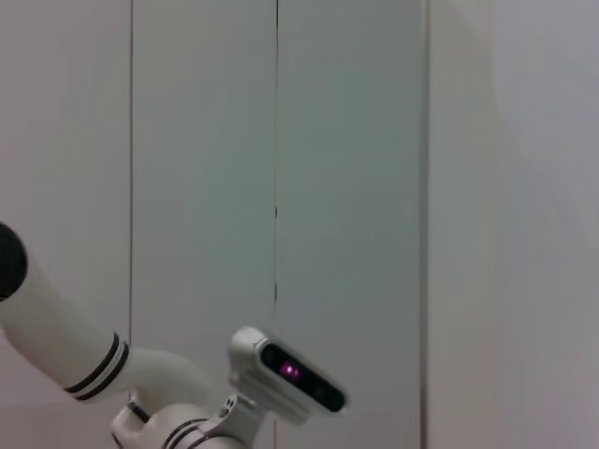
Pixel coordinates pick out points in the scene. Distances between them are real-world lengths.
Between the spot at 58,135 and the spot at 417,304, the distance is 3 ft.
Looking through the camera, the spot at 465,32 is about 4 ft away.
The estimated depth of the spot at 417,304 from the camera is 5 ft.
